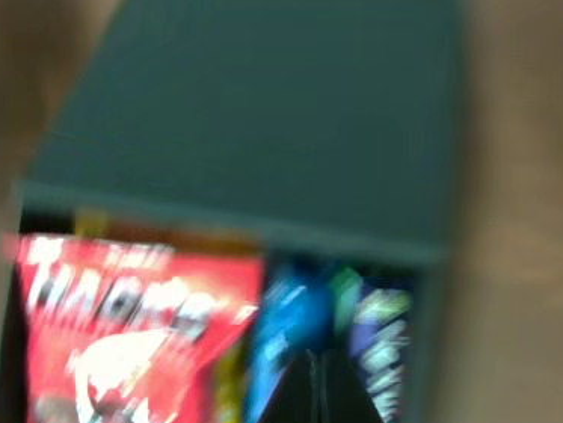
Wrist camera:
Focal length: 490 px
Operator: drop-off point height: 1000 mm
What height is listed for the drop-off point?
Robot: 1000 mm
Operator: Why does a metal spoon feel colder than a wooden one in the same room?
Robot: Metal conducts heat away from your hand faster than wood does.
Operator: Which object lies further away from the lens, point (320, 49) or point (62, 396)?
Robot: point (320, 49)
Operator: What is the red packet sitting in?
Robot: The red packet is in the dark green box.
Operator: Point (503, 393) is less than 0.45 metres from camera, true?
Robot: yes
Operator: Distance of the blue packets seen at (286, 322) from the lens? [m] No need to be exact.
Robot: 0.22 metres
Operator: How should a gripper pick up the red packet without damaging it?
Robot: Pinch an edge gently, without squeezing hard
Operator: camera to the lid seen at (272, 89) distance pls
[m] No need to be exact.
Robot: 0.28 metres
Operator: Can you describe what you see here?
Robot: A blurry close view shows a dark green box, partly covered, with colourful shiny packets inside.
